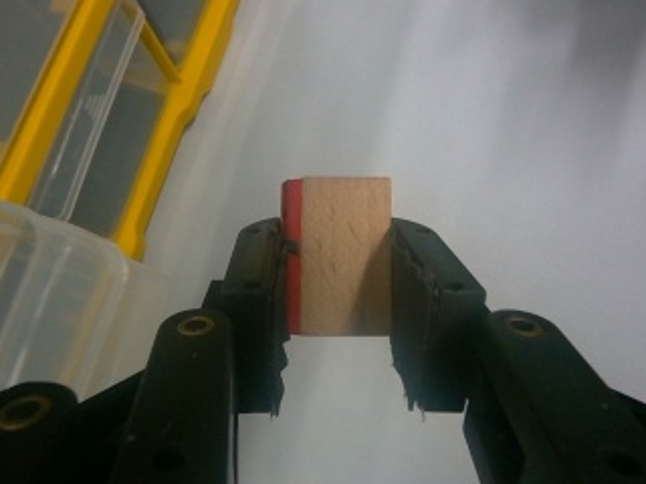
| the surface at (309, 382) / the surface at (291, 71) distance | 21 cm. |
| the small rectangular wooden block near (348, 257) / the surface at (364, 212) distance | 1 cm. |
| the surface at (336, 79) / the surface at (182, 297) distance | 18 cm. |
| the surface at (217, 263) / the surface at (554, 103) distance | 24 cm. |
